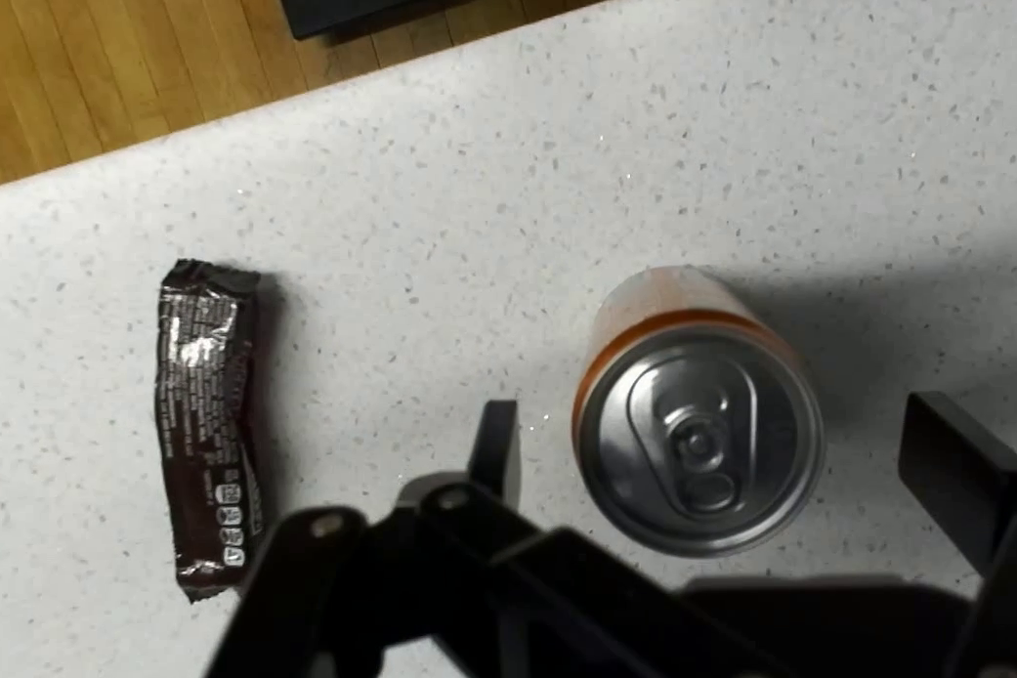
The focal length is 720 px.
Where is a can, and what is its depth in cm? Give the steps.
Location: (699, 441)
Edge pixels: (603, 512), (770, 329)
Span in pixels = √((770 - 603)² + (512 - 329)²) = 248 px
Actual span ≈ 5.2 cm
Distance from the camera = focal length · actual span / span in pixels = 720 · 5.2 / 248 = 15.1 cm
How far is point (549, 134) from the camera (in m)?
0.245
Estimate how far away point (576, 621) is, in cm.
8.3
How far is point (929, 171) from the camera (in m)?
0.241
